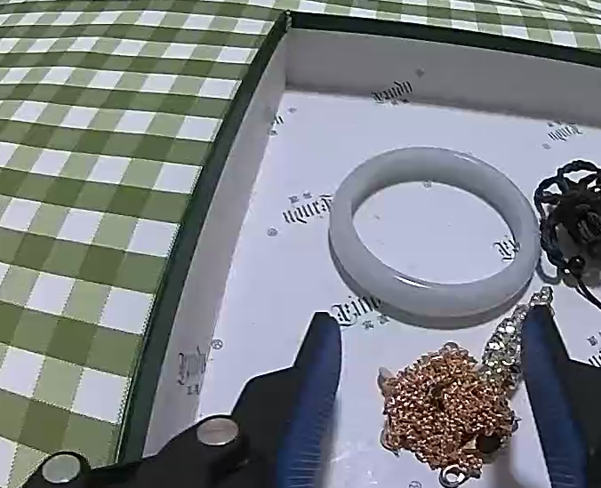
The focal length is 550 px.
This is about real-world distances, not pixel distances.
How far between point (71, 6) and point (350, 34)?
0.629ft

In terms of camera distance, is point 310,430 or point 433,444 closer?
point 310,430

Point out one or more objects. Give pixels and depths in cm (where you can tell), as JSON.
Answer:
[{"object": "black corded pendant", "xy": [590, 232], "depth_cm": 15.9}, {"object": "white bangle", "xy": [435, 232]}]

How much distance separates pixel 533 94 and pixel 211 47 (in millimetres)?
156

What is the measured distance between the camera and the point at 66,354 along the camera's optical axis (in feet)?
0.499

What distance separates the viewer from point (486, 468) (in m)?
0.127

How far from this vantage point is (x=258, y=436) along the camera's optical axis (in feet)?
0.280

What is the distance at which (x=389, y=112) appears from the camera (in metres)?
0.220

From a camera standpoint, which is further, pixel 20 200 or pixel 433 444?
pixel 20 200

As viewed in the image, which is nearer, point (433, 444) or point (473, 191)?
point (433, 444)

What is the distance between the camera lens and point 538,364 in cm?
10.1

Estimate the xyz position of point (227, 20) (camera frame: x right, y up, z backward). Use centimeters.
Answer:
(-4.4, 11.7, -27.4)

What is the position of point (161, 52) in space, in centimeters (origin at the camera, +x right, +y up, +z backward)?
(-7.3, 9.1, -25.4)

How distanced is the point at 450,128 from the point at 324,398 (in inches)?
5.67

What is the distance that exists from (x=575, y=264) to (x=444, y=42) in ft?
0.346

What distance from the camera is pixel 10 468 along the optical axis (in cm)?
12.8

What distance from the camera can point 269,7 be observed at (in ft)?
0.924

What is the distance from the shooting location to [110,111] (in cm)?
22.5
